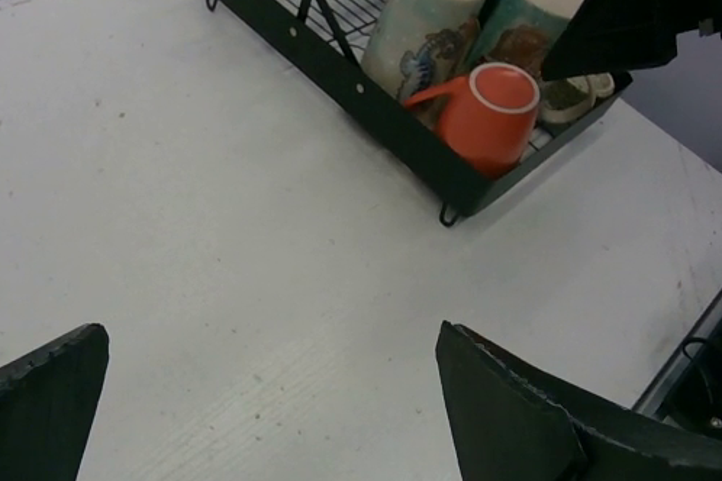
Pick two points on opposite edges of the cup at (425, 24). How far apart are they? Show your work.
Physical size ≈ 8.2 cm
Edges: (385, 7), (471, 44)
Size in pixels = √((471 - 385)² + (44 - 7)²) = 94 px
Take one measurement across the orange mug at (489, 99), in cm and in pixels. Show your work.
Physical size ≈ 8.2 cm
Edges: (448, 146), (518, 68)
Size in pixels = √((518 - 448)² + (146 - 68)²) = 105 px
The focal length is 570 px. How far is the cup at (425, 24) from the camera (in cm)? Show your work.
Distance = focal length × physical size / size in pixels = 570 × 8.2 / 94 = 49.7 cm
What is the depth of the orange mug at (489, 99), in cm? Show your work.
Distance = focal length × physical size / size in pixels = 570 × 8.2 / 105 = 44.5 cm
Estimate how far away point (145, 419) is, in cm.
38.8
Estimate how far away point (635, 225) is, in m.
0.58
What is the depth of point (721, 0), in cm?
29.3
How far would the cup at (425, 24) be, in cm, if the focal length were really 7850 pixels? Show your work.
Distance = focal length × physical size / size in pixels = 7850 × 8.2 / 94 = 684.8 cm
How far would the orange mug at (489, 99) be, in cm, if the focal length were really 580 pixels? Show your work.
Distance = focal length × physical size / size in pixels = 580 × 8.2 / 105 = 45.3 cm
